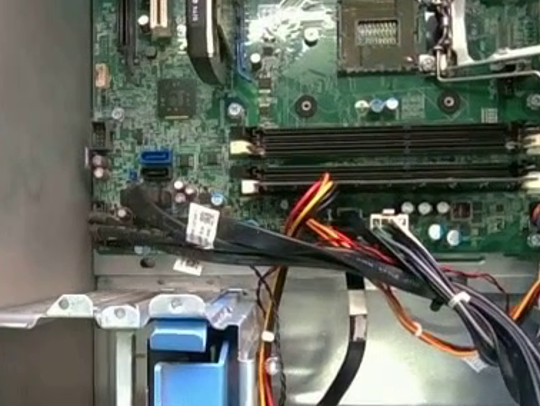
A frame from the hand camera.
**For my depth test, please say which of pixel (383, 248) and pixel (170, 147) is the farther object.**
pixel (170, 147)

**For my depth test, please say which of pixel (426, 42) and pixel (146, 403) is the farther object.**
pixel (426, 42)

**Estimate how far from the lens pixel (440, 169) is.**
12.0 inches

**For this image, determine the depth of pixel (313, 166).**
12.0 inches

**Along the viewing direction, how far away is pixel (280, 65)?**
12.6 inches

